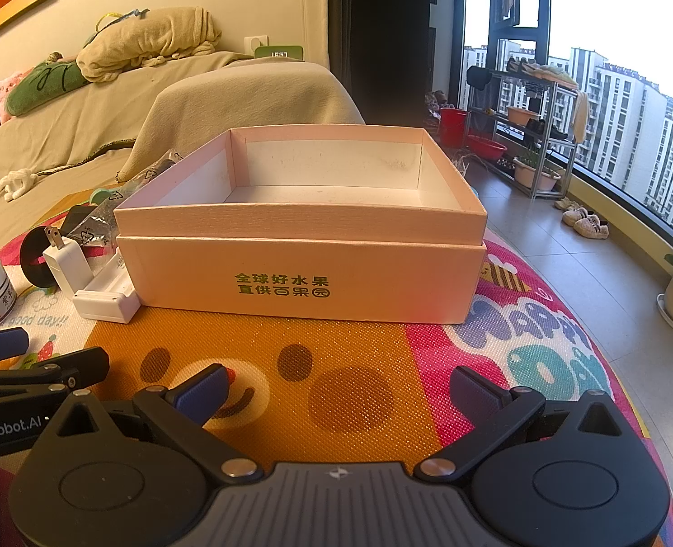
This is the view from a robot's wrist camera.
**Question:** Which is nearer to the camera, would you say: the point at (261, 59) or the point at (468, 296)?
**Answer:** point at (468, 296)

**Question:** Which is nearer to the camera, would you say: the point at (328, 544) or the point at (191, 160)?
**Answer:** point at (328, 544)

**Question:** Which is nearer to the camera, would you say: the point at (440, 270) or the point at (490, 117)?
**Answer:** point at (440, 270)

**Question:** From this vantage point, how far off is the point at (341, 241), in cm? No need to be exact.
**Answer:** 16

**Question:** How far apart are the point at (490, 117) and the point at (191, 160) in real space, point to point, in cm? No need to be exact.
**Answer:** 263

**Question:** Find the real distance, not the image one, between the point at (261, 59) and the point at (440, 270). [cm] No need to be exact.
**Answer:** 92

